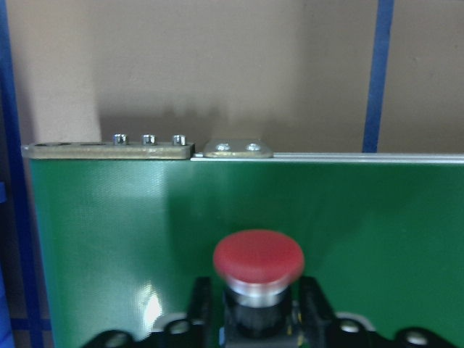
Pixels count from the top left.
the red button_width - 4 cm
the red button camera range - 14 cm
